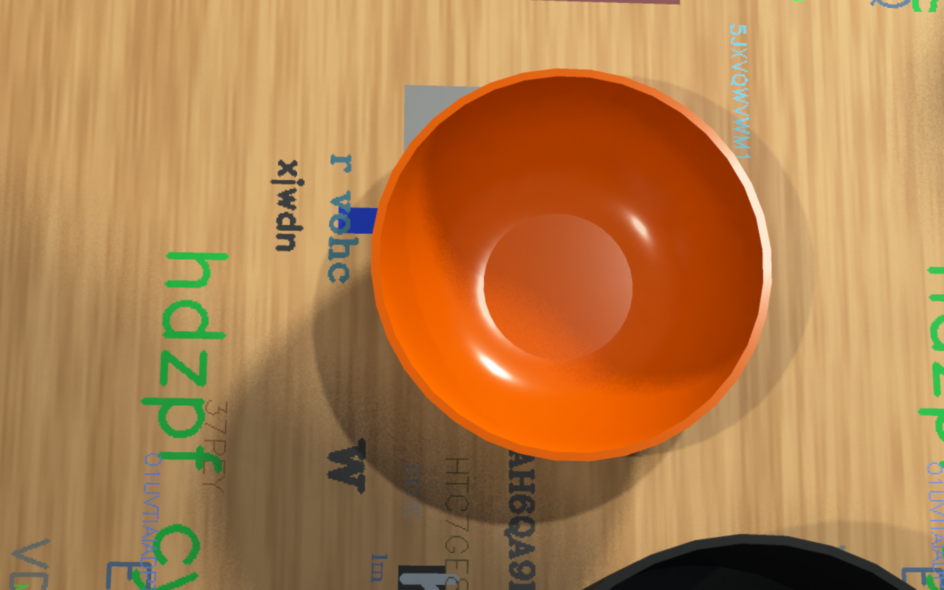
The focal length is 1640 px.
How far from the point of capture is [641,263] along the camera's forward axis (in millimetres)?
628

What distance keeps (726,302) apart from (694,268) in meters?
0.022

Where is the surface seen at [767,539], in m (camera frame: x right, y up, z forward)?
(0.093, -0.077, 0.518)

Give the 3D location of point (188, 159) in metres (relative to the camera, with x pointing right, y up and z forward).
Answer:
(-0.108, 0.052, 0.629)

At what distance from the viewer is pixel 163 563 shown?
597 millimetres

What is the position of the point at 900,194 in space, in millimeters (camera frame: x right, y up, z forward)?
(168, 40, 645)

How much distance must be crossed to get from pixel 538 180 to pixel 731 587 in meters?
0.168

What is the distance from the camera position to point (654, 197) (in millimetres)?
624

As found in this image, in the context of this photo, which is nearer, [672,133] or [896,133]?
[672,133]

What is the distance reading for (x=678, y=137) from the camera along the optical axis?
60.6cm

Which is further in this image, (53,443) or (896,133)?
(896,133)

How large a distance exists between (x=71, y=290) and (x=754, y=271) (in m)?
0.253

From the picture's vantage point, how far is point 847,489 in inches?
24.39

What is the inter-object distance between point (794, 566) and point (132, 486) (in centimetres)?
23.9

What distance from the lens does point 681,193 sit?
0.618m

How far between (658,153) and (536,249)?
0.192ft

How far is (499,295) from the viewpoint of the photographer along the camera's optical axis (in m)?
0.622

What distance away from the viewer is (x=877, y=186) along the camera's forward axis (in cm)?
64.5

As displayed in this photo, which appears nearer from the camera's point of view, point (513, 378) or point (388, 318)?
point (388, 318)

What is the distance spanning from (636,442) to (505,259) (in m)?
0.096

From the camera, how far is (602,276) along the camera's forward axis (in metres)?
0.626
